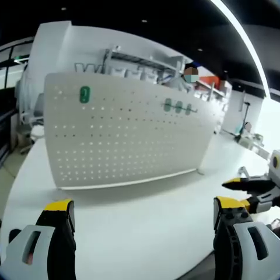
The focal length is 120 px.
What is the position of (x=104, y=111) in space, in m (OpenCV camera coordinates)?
(-0.097, -0.077, 0.321)

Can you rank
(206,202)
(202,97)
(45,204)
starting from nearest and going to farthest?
(45,204)
(206,202)
(202,97)

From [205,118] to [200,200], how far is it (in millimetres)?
362

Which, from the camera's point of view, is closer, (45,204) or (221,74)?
(45,204)

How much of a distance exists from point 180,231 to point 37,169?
60.6 cm

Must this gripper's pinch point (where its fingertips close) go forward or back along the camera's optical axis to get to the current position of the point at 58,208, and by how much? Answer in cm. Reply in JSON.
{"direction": "back", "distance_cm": 4.6}

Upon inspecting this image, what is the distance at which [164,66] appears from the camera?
2.421 m

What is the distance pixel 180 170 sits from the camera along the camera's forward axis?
581 millimetres

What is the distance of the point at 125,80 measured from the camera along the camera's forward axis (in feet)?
1.013

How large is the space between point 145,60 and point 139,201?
2.587 metres

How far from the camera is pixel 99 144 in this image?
13.93 inches

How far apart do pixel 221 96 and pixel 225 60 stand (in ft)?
5.456

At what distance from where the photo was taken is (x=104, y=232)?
0.258m

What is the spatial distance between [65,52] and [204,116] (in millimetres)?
2801

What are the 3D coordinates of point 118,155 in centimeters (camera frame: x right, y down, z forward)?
(-6.9, 5.0, 39.8)

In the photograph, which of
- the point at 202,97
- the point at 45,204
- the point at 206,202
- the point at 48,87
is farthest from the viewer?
the point at 202,97

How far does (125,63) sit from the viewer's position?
7.861 feet

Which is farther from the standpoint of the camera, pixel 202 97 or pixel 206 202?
pixel 202 97

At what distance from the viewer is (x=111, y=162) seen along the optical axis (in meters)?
0.398

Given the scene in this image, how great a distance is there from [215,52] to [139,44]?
1.962 meters

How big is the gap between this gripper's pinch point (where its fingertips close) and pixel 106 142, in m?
0.261

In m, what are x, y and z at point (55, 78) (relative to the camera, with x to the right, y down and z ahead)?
(-0.212, -0.154, 0.228)

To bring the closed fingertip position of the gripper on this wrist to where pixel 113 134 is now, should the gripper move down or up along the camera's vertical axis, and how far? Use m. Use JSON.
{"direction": "up", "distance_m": 0.070}

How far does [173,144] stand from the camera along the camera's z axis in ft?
1.573

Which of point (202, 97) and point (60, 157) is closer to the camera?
point (60, 157)

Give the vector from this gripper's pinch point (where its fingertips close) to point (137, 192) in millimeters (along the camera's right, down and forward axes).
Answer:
(-8, 141, 311)

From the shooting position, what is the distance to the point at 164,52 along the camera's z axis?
2.626 meters
